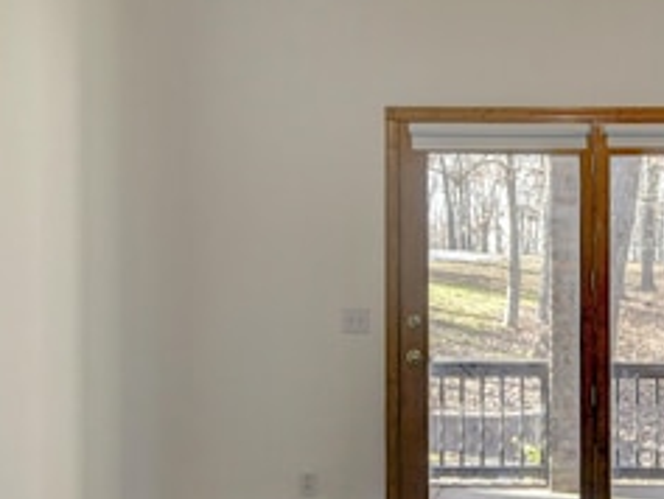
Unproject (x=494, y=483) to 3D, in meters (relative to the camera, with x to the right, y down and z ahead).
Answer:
(0.74, 1.08, 3.88)

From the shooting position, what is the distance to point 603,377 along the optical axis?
12.4 ft

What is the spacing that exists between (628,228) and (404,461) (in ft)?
4.87

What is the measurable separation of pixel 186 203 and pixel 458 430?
1.59 m

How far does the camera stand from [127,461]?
11.8ft

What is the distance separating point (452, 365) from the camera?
3950mm

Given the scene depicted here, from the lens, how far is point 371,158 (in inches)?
160

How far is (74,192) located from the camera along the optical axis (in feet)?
10.9

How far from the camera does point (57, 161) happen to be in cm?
325

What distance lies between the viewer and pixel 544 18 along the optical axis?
3.90m

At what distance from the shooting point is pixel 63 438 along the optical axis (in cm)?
320

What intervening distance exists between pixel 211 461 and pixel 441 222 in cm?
150

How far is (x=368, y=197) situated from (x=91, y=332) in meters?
1.31

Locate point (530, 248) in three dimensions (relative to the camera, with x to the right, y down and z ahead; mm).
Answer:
(915, -9, 3900)

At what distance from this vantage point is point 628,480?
12.2 ft

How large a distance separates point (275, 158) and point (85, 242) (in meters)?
1.07

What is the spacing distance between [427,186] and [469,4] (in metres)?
0.85

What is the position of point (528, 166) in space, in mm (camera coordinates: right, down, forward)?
(902, -383, 3911)
